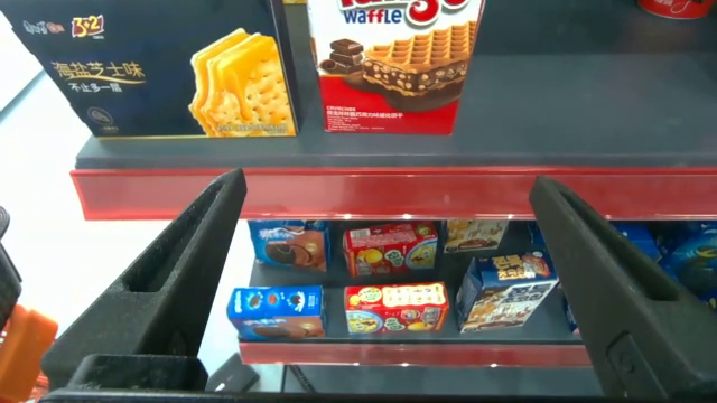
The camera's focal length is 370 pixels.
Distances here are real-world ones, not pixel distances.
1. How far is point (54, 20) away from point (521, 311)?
53.9 centimetres
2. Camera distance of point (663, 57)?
27.9 centimetres
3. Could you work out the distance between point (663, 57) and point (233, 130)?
32.8 centimetres
